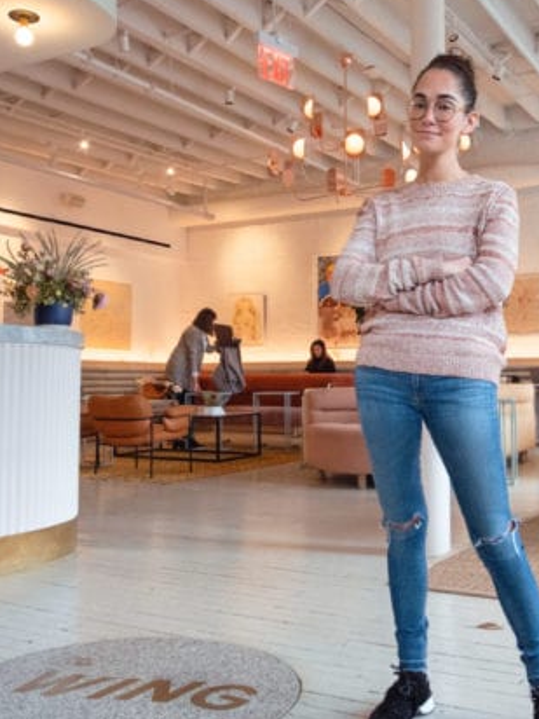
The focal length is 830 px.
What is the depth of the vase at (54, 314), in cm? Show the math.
Edge pixels: (34, 313), (74, 315)
Actual size ≈ 20.3 cm
Size in pixels = sqrt((74 - 34)^2 + (315 - 313)^2) = 40 px
Distance from the camera = focal length * actual size / size in pixels = 830 * 20.3 / 40 = 421.2 cm
